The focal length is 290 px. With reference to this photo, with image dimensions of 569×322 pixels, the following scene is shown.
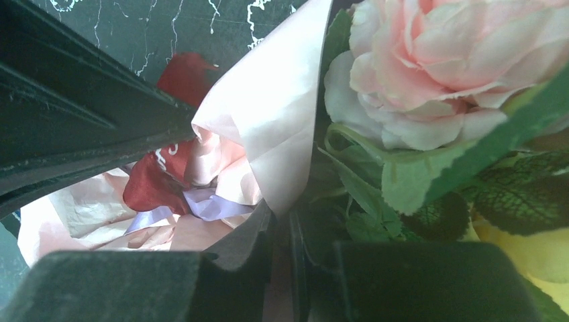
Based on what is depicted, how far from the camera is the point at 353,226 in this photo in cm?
10.4

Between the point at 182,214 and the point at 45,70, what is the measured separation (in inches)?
3.31

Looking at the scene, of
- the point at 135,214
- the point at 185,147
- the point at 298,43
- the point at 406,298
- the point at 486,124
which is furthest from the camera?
the point at 135,214

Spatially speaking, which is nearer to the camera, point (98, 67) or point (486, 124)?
point (486, 124)

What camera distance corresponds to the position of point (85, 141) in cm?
10.9

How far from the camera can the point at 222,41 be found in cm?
15.9

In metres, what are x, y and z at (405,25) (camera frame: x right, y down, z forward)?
(0.029, -0.033, 0.070)

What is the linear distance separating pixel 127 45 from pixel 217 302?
201 millimetres

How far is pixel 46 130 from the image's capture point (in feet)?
0.334

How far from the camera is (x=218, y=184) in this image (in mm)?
140

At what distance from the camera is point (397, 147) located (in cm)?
7.9

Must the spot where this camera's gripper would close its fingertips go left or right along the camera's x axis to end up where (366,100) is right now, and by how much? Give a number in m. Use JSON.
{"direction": "right", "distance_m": 0.029}

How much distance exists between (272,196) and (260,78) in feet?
0.146

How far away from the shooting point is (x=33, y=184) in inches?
4.37

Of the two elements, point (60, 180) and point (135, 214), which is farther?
point (135, 214)

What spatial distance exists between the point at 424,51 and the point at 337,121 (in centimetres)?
2.8

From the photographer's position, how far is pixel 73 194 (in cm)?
18.3

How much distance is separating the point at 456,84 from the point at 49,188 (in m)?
0.147

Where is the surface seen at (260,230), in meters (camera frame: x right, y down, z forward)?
(-0.008, 0.022, 0.095)

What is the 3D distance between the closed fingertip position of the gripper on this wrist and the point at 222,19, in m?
0.098

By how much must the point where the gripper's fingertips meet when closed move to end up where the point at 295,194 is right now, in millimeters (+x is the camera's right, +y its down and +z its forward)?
(12, -6, -38)

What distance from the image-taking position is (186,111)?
13.4 centimetres

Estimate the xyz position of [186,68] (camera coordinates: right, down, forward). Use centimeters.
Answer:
(-5.4, -5.2, 15.9)

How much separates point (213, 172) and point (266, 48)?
0.232 ft

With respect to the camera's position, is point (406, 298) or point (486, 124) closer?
point (406, 298)

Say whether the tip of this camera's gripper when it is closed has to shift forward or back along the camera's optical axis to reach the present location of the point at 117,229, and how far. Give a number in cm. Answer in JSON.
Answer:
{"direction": "forward", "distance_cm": 2.9}

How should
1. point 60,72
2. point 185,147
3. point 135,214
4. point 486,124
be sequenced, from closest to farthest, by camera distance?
point 486,124 → point 60,72 → point 185,147 → point 135,214
